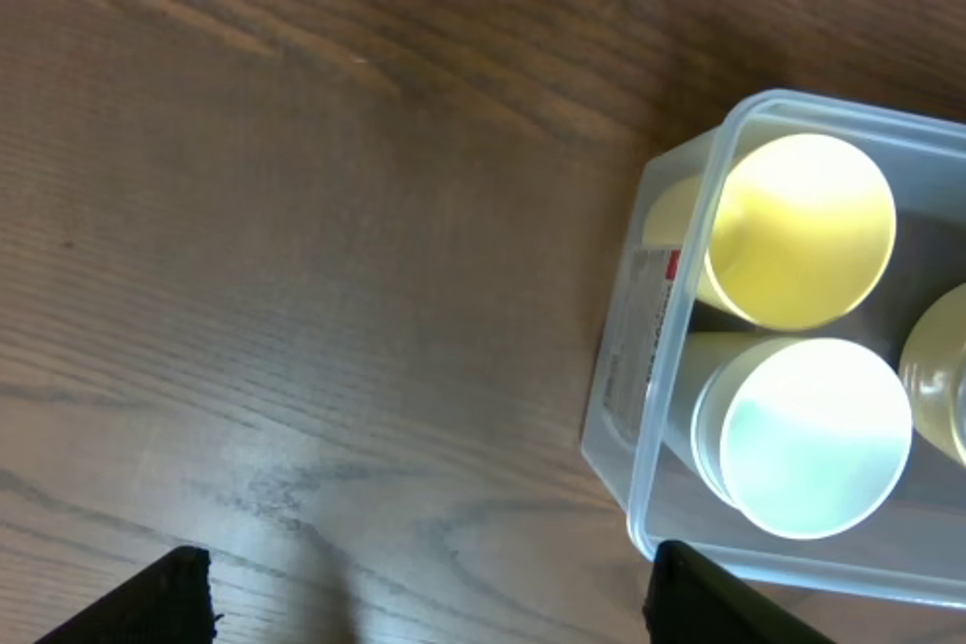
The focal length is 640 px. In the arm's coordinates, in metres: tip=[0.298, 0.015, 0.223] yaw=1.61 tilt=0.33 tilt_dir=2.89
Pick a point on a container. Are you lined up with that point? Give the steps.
Container: at (922, 555)
Where the gripper would land: (370, 352)
Error right in the picture ≈ 0.325 m
Error up in the picture ≈ -0.123 m
Picture right, in the arm's axes = (cos(yaw), sin(yaw)) = (cos(1.61), sin(1.61)) = (-0.039, 0.999)
Picture up, in the arm's axes = (-sin(yaw), cos(yaw)) = (-0.999, -0.039)
Move = error right × picture right + error up × picture up = 0.325 × (-0.039, 0.999) + (-0.123) × (-0.999, -0.039) = (0.110, 0.329) m
Goal = tip + move = (0.298, 0.015) + (0.110, 0.329) = (0.408, 0.344) m
Distance to move = √(0.110² + 0.329²) = 0.347 m
Lined up (within 0.02 m)? 0.347 ≥ 0.02, so no
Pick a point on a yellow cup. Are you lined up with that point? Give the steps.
Yellow cup: at (805, 231)
Where the gripper would land: (370, 352)
Error right in the picture ≈ 0.192 m
Error up in the picture ≈ 0.062 m
Picture right, in the arm's axes = (cos(yaw), sin(yaw)) = (cos(1.61), sin(1.61)) = (-0.039, 0.999)
Picture up, in the arm's axes = (-sin(yaw), cos(yaw)) = (-0.999, -0.039)
Move = error right × picture right + error up × picture up = 0.192 × (-0.039, 0.999) + 0.062 × (-0.999, -0.039) = (-0.069, 0.189) m
Goal = tip + move = (0.298, 0.015) + (-0.069, 0.189) = (0.229, 0.204) m
Distance to move = √((-0.069)² + 0.189²) = 0.201 m
Lined up (within 0.02 m)? 0.201 ≥ 0.02, so no
